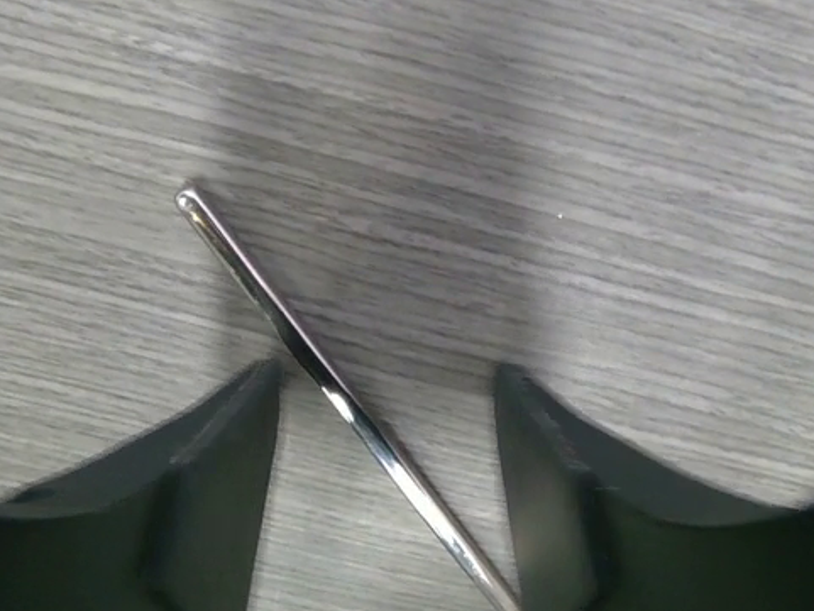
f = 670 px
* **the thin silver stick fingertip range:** 6 centimetres
